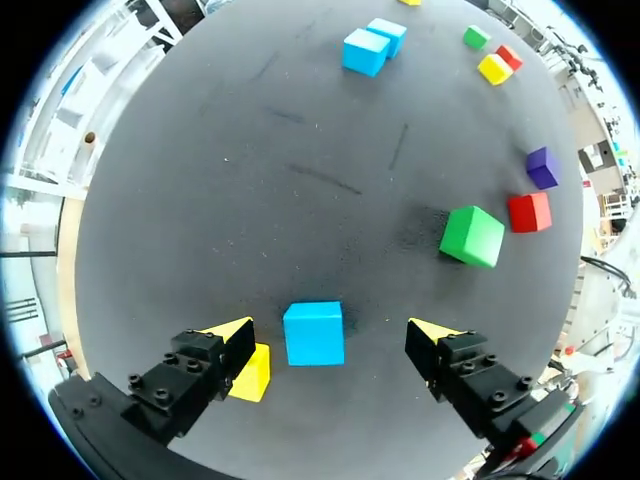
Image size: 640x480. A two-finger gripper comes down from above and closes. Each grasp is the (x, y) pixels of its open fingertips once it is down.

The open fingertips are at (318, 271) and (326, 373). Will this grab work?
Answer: Yes

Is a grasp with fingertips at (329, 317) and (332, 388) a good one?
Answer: No

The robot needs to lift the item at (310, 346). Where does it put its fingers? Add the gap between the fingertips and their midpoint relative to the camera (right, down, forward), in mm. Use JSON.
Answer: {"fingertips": [[273, 328], [359, 326]], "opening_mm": 53, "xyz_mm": [-8, 51, 121]}

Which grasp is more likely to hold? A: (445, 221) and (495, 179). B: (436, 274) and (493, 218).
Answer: B

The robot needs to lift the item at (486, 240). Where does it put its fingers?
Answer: [[420, 269], [492, 203]]

